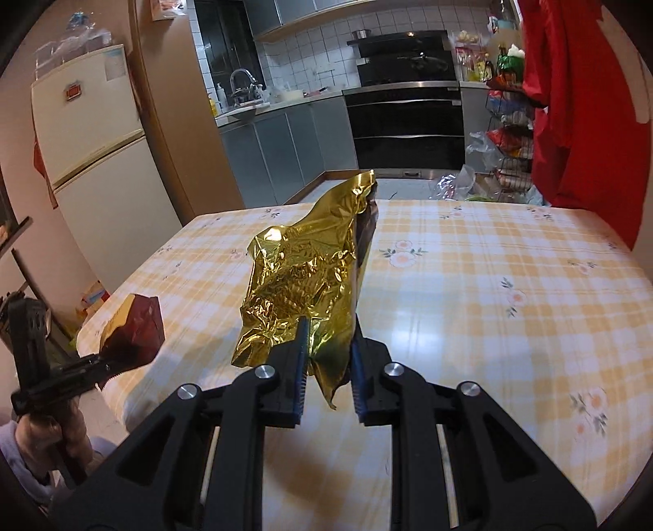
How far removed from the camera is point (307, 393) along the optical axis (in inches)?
8.88

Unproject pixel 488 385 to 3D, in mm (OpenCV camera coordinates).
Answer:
(154, 118, 182)

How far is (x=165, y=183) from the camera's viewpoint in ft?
3.01

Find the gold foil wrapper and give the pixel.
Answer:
(306, 281)

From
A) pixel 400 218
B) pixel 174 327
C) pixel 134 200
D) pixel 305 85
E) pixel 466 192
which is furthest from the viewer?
pixel 305 85

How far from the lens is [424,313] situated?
27.4 centimetres

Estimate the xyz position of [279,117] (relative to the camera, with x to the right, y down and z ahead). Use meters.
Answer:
(-0.334, -1.004, 1.524)

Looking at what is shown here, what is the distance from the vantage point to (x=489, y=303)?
25.7cm

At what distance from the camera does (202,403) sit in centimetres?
6.5

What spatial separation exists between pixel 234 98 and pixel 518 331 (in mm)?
2249

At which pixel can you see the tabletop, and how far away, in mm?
(509, 294), 256 mm

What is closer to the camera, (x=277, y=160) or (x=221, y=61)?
(x=277, y=160)

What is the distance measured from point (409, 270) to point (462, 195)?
3.478 ft

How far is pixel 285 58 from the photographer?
80.54 inches

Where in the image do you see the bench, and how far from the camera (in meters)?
(489, 286), 0.278 meters

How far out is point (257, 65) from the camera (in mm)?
2048

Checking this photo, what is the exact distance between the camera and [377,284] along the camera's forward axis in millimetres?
331

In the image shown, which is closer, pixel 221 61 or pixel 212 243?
pixel 212 243

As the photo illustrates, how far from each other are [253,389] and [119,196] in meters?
1.07

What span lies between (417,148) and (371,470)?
2000mm
